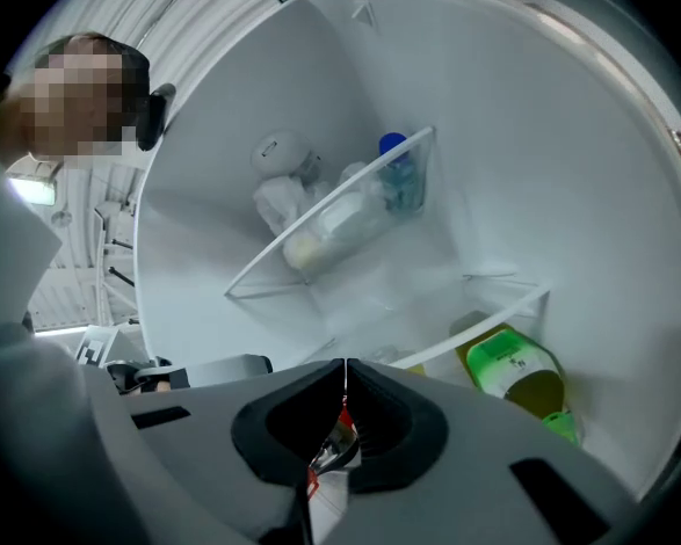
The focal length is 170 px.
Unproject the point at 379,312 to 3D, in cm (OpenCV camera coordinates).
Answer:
(10.4, 10.6, 45.1)

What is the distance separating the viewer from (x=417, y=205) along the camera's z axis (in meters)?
0.372

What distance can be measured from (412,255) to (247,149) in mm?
432

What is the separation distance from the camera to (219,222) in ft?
1.200

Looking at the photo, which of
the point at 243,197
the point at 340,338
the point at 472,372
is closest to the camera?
the point at 472,372

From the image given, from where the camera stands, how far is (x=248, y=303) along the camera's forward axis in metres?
0.334

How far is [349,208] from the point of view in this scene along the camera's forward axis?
26.7cm

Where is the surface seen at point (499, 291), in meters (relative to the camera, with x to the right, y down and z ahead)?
(0.257, 0.033, 0.225)

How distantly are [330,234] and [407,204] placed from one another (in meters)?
0.184

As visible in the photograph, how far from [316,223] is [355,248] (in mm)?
189

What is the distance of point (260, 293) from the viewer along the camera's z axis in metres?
0.370

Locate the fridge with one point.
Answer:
(579, 179)

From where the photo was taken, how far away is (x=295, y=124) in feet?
0.877

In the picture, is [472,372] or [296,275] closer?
[472,372]

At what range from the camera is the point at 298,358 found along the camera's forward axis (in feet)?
1.187

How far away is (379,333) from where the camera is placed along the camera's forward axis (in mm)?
450

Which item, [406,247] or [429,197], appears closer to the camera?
[429,197]

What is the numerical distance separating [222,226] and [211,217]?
3.3 centimetres
